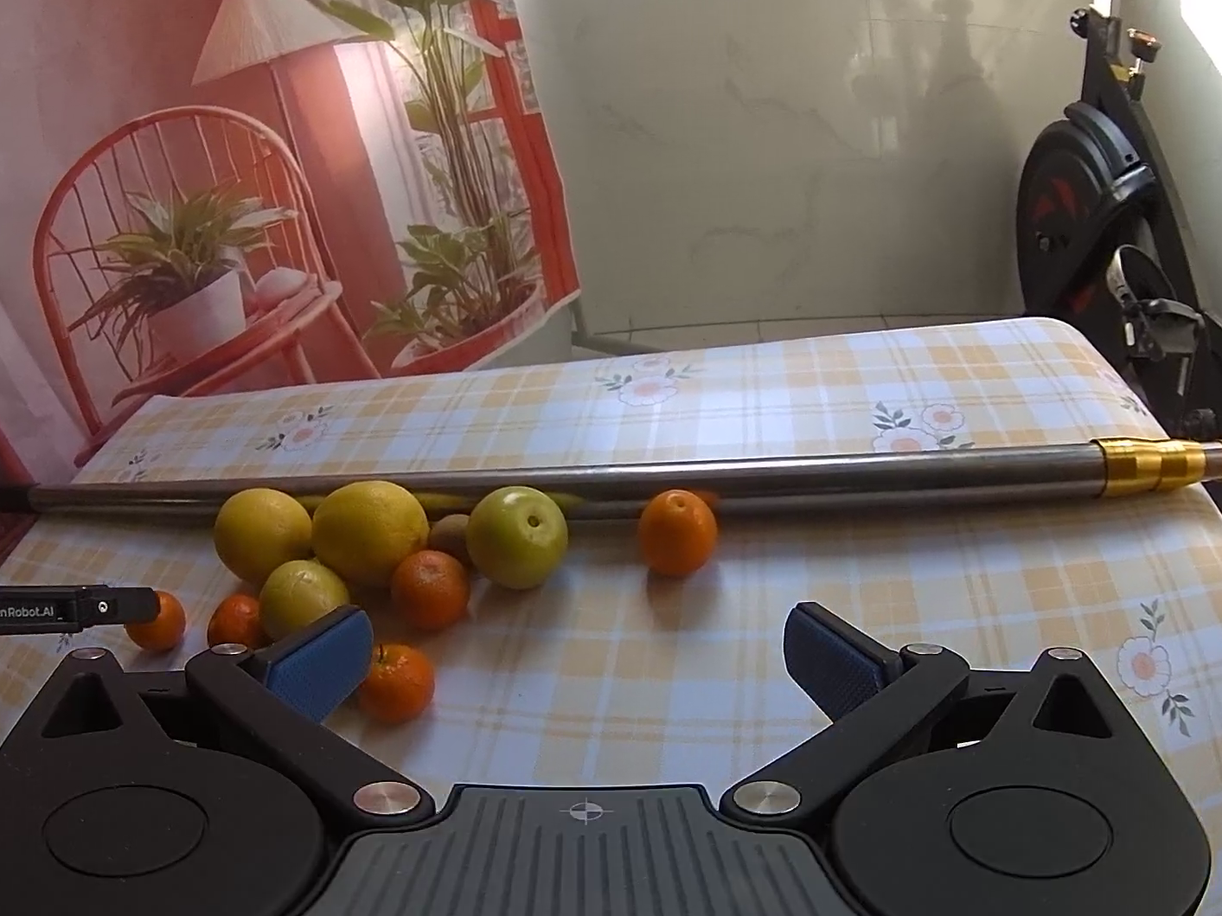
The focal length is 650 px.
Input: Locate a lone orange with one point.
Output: column 678, row 533
